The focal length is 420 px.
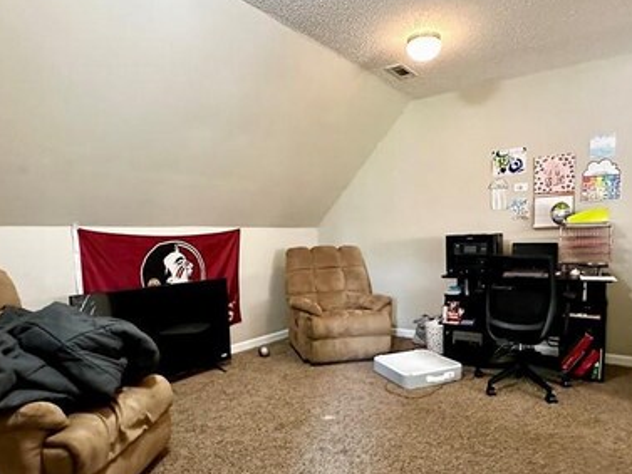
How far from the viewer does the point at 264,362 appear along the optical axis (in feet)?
12.0

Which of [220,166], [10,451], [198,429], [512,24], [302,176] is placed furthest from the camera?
[302,176]

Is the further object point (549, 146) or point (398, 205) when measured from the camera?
point (398, 205)

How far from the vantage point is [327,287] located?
161 inches

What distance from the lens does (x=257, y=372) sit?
11.1 feet

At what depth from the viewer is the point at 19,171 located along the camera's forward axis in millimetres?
2497

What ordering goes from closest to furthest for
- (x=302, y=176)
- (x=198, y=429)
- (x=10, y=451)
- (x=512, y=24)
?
(x=10, y=451), (x=198, y=429), (x=512, y=24), (x=302, y=176)

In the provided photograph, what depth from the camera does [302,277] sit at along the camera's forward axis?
13.2ft

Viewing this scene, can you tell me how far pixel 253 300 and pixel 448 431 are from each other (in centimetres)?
247

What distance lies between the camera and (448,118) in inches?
163

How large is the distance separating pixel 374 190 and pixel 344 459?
123 inches

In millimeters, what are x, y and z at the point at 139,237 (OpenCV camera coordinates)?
(-1362, 25, 3376)

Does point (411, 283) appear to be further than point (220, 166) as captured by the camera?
Yes

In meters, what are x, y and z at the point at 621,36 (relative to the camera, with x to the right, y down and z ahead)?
(2.13, -1.37, 2.99)

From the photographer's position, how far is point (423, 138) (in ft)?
14.1

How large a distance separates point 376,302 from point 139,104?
97.2 inches

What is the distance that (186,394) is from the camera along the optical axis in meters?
2.91

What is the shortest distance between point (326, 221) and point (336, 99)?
1.65m

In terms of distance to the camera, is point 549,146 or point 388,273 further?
point 388,273

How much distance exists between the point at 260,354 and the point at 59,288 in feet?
5.64

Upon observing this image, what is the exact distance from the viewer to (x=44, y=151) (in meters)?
2.50

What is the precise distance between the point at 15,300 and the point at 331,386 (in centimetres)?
198

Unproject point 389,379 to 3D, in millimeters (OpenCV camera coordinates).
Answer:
(563, 1087, 3061)
